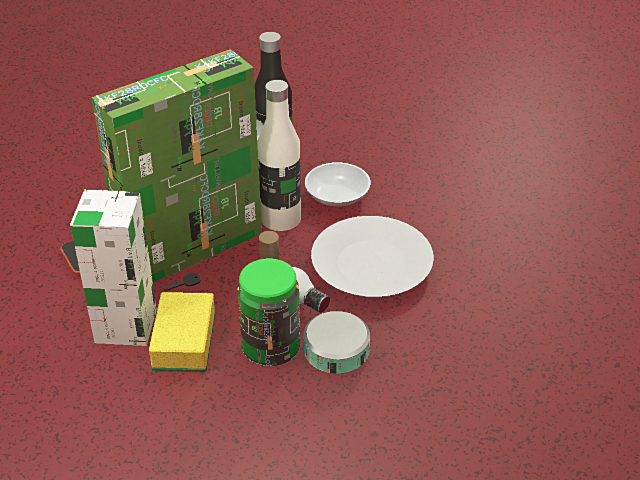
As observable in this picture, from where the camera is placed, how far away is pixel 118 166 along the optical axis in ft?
4.25

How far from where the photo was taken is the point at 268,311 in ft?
4.09

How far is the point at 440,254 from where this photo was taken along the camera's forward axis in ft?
4.87

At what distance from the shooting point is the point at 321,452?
47.84 inches

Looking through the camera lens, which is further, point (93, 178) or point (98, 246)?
point (93, 178)

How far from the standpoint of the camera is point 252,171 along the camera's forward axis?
143.4 centimetres

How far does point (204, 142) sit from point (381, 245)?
30.9cm

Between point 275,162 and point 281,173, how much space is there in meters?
0.02

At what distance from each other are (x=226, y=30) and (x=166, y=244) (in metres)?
0.70

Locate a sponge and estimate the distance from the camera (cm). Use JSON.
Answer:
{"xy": [182, 332], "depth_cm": 131.0}

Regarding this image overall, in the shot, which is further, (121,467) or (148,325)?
(148,325)

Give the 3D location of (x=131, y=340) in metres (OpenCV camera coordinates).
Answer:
(-0.245, 0.130, 1.340)

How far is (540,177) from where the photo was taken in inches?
63.84

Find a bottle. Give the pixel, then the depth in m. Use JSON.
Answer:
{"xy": [279, 163], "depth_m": 1.443}

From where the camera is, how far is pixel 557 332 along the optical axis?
136.4cm

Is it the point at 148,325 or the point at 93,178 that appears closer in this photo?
the point at 148,325

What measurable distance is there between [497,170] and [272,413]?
600 mm

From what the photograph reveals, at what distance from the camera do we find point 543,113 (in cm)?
175.8

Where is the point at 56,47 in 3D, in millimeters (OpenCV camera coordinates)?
(-492, -359, 1927)
